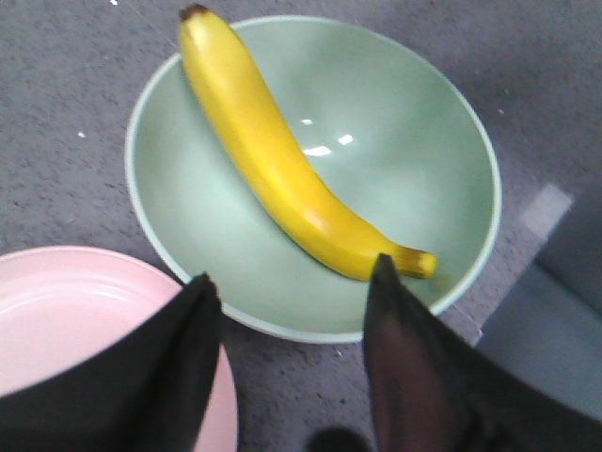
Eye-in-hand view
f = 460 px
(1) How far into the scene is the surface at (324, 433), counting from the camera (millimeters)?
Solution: 265 millimeters
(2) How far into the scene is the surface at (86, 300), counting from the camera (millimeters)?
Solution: 277 millimeters
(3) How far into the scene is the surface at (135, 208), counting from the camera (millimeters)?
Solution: 214 millimeters
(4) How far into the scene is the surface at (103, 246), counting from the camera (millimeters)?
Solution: 300 millimeters
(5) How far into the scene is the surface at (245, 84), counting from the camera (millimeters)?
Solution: 255 millimeters
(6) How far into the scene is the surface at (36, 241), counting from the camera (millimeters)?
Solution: 297 millimeters
